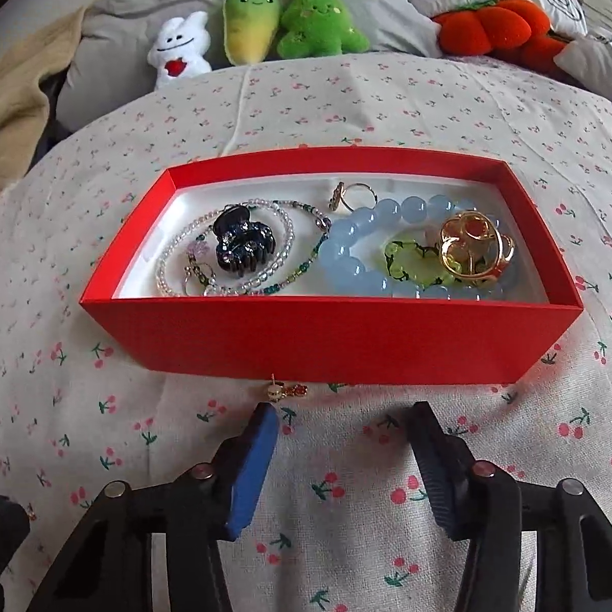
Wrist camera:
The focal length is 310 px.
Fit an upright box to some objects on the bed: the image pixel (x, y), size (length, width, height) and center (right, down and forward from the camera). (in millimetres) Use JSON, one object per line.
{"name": "red box", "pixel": [311, 338], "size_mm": [186, 103, 50], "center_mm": [5, -24, 132]}

